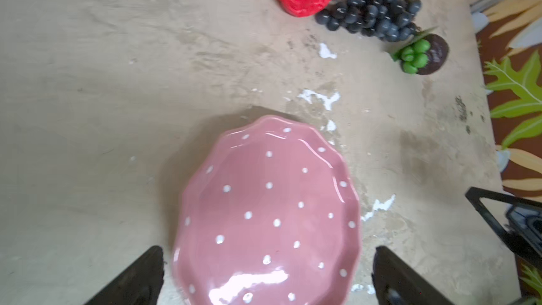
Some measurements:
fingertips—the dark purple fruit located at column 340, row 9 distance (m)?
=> ~0.289 m
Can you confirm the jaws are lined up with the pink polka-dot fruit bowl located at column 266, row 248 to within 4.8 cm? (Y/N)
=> N
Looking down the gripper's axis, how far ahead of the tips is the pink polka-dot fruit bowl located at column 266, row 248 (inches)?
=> ~3.1 in
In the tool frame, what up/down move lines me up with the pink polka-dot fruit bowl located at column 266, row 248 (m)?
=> down by 0.097 m
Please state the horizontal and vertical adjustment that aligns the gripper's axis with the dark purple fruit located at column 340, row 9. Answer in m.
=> right by 0.093 m, up by 0.103 m
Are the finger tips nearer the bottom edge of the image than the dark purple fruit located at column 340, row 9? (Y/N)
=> Y
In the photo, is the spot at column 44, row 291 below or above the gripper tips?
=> below
